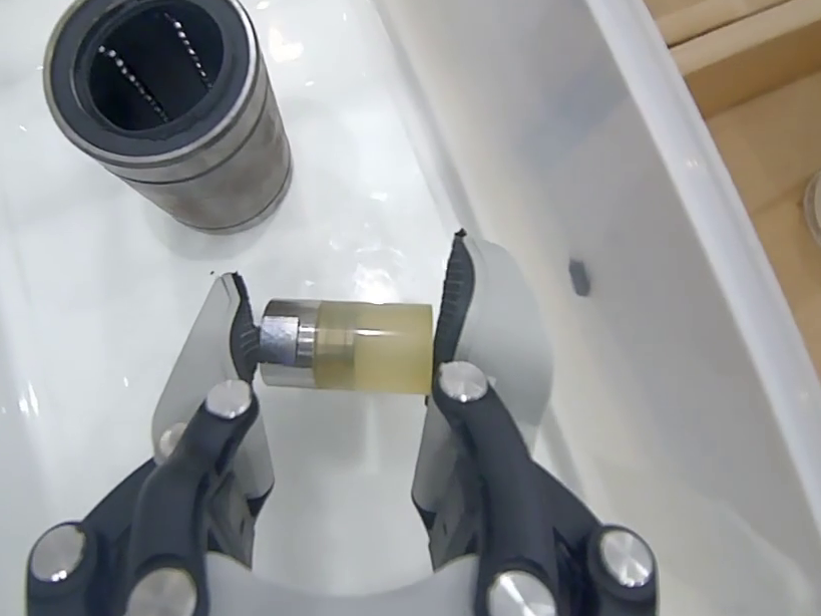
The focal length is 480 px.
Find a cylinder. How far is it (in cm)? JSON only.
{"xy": [159, 87], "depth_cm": 14.3}
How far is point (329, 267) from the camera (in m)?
0.174
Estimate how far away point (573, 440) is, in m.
0.164
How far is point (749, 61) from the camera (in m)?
0.126
